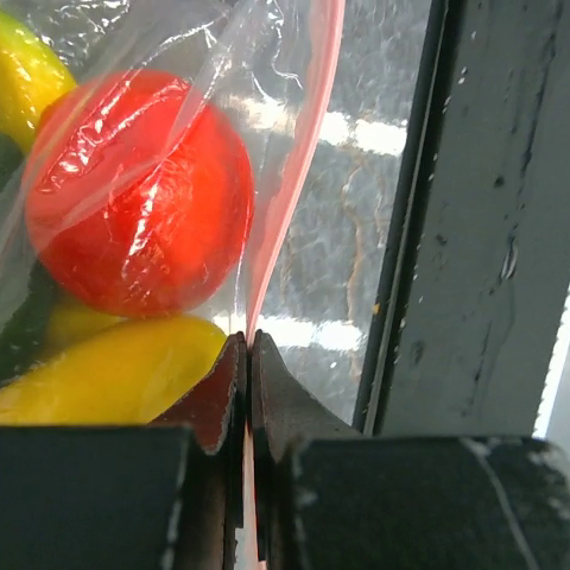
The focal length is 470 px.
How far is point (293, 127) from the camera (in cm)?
25.7
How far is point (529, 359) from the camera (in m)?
0.31
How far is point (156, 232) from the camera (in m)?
0.15
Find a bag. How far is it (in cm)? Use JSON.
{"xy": [100, 157], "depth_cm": 14.4}
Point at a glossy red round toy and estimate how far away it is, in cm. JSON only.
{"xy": [139, 226], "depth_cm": 14.7}
